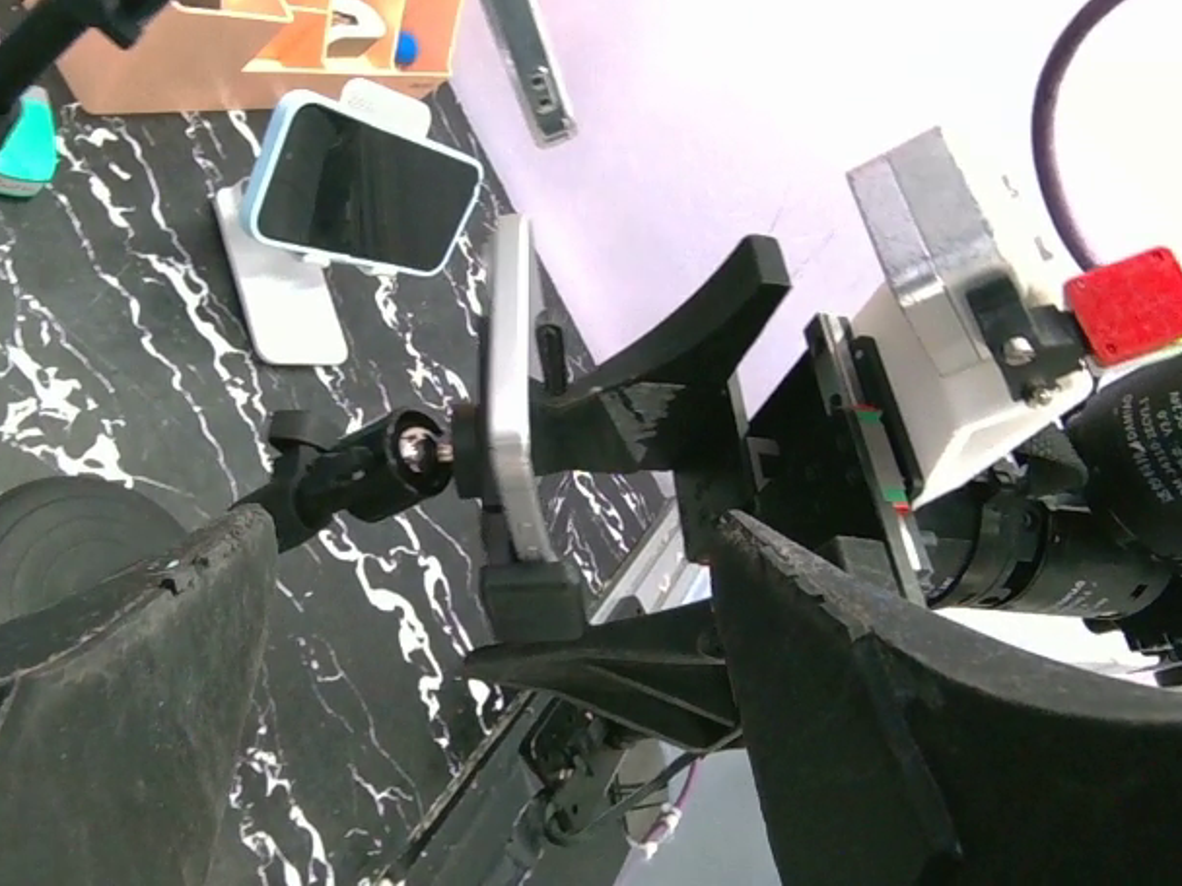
How far should the jaws open to grab the dark phone, in cm? Answer: 6.8
